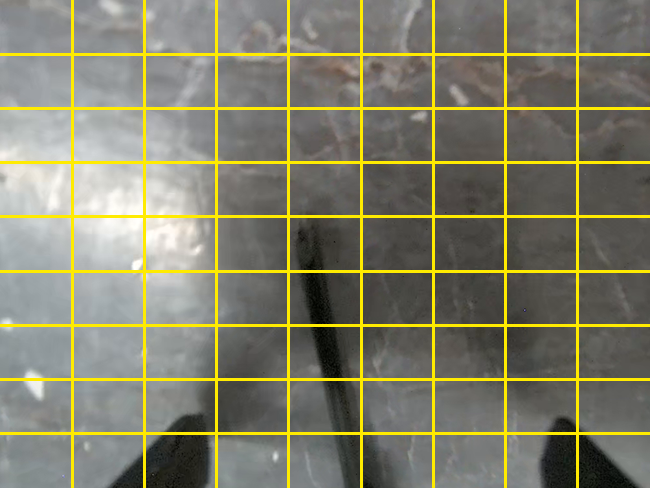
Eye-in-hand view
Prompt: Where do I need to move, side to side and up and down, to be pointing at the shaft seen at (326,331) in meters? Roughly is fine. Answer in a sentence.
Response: Translate 0.01m left and 0.02m up.

